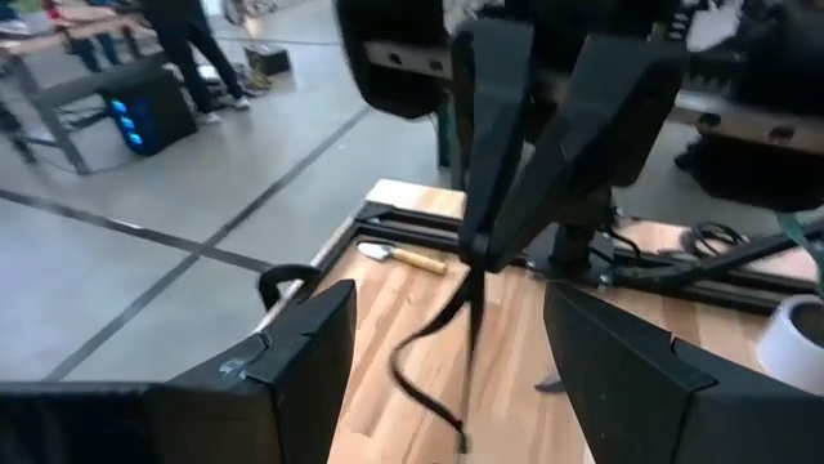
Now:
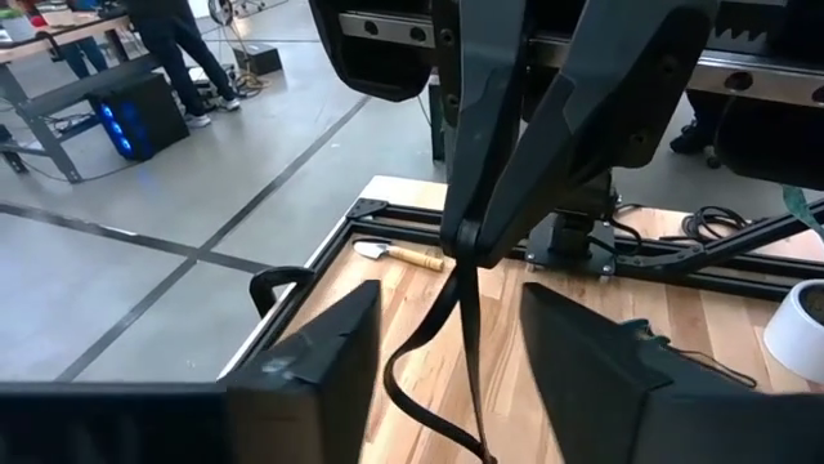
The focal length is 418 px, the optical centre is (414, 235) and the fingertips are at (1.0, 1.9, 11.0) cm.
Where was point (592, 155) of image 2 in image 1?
[586, 178]
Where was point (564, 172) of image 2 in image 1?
[562, 192]
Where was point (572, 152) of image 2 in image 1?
[568, 177]
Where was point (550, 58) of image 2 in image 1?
[551, 94]
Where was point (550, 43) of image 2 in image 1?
[551, 81]
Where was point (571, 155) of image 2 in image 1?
[567, 179]
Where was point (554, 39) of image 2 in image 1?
[555, 77]
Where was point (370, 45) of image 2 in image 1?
[393, 73]
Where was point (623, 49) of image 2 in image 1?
[612, 93]
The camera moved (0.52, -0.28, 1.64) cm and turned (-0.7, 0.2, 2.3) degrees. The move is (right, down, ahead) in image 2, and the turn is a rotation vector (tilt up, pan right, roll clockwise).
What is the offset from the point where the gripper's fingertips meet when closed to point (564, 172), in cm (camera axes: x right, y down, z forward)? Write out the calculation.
Match in image 1: (562, 192)
Lens distortion: small
With the camera's turn undone = (562, 192) rotated by (0.7, -0.2, -2.3) degrees = (559, 181)
Parallax in y = 181 - 172 = 9 px, too small to triangulate
Estimated depth ~ 10.8 cm
Right of the camera = (x - centre x) * depth / focal length = (564 - 414) * 10.8 / 418 = 3.9 cm
Down from the camera = (y - centre y) * depth / focal length = (172 - 235) * 10.8 / 418 = -1.6 cm
From the fingertips = (right, down, depth) - fingertips = (3.9, -1.6, 10.8) - (1.0, 1.9, 11.0) = (2.9, -3.5, -0.2) cm
Between the fingers? no
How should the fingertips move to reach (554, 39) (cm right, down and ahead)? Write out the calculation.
Match in image 1: (555, 77)
Lens distortion: small, but the shift is too small to rely on once the turn is undone
Estimated depth ~ 12.8 cm
Right of the camera = (x - centre x) * depth / focal length = (554 - 414) * 12.8 / 418 = 4.3 cm
Down from the camera = (y - centre y) * depth / focal length = (39 - 235) * 12.8 / 418 = -6.0 cm
From the fingertips = (right, down, depth) - fingertips = (4.3, -6.0, 12.8) - (1.0, 1.9, 11.0) = (3.3, -7.9, 1.8) cm
Between the fingers? no
